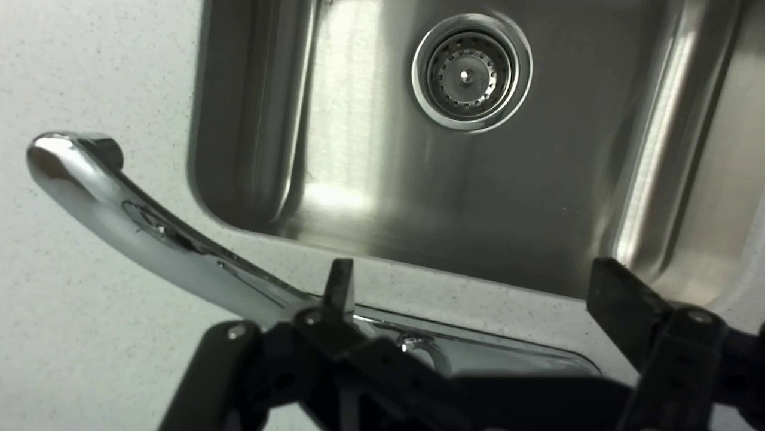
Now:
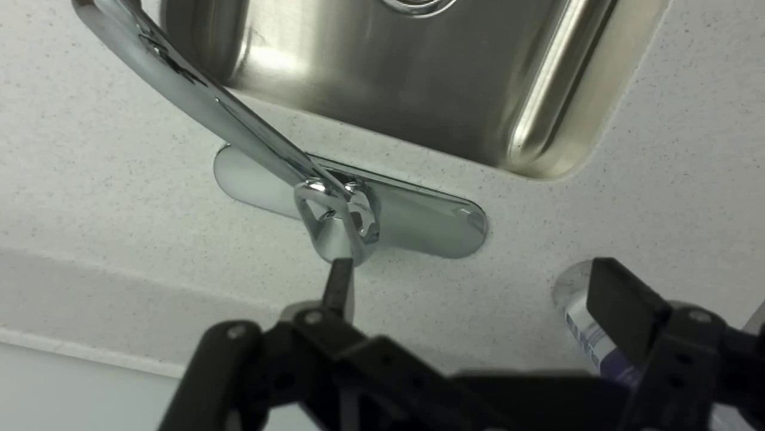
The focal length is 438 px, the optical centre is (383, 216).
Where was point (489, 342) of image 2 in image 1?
out of view
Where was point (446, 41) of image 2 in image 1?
[512, 153]
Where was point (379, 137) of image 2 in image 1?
[441, 276]
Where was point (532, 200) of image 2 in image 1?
hidden
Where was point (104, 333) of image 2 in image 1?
out of view
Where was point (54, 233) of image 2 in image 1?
[72, 414]
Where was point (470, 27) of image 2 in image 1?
[538, 135]
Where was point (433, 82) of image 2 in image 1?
[502, 200]
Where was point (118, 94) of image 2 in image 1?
hidden
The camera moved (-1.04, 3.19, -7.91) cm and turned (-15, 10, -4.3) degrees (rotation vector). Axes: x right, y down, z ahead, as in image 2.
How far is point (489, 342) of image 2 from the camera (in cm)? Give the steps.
Match in image 1: out of view, so can't triangulate
Depth by eye: about 48.1 cm
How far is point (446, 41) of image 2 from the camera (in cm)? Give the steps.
Match in image 1: (512, 153)
Lens distortion: small
Without the rotation = (512, 153) rotated by (15, -10, 4.3) degrees = (447, 41)
Shift in x = 447 - 446 = 1 px, too small to triangulate
Depth by eye: about 49.7 cm
